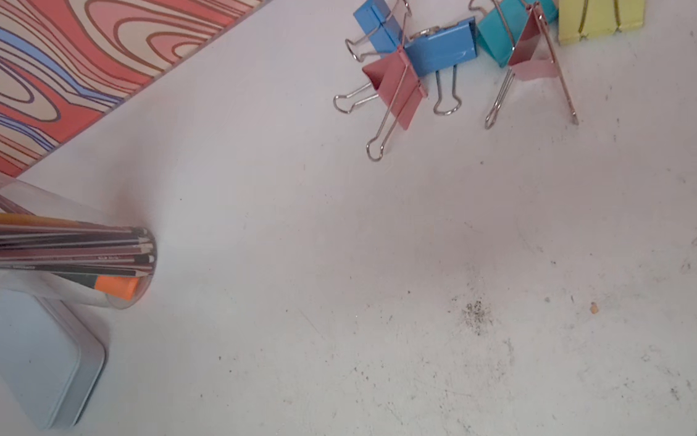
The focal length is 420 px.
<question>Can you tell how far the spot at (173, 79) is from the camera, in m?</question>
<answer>It's roughly 0.551 m from the lens.</answer>
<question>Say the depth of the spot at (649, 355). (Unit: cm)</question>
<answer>20.7 cm.</answer>
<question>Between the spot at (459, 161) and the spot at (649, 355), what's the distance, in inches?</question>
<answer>I'd say 6.9 in.</answer>
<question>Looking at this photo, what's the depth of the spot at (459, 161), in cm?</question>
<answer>I'd say 31.4 cm.</answer>
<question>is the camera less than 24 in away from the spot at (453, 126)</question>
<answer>yes</answer>
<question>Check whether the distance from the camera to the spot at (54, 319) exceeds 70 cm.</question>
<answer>no</answer>
